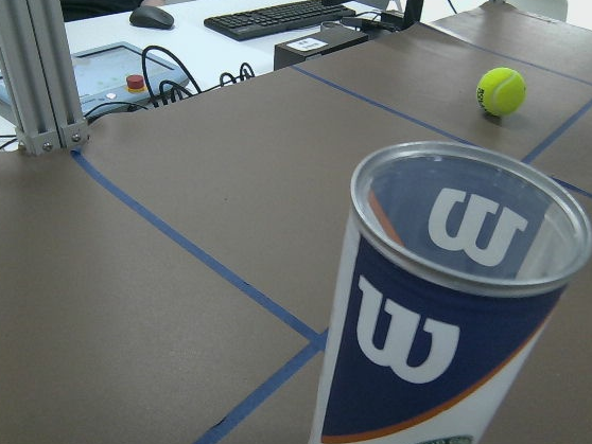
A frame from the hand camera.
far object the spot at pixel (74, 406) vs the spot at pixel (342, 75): The spot at pixel (342, 75).
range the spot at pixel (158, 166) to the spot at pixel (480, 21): 92 centimeters.
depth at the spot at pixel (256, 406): 33 centimeters.
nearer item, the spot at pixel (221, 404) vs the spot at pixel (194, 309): The spot at pixel (221, 404).
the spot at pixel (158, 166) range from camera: 55 centimeters.
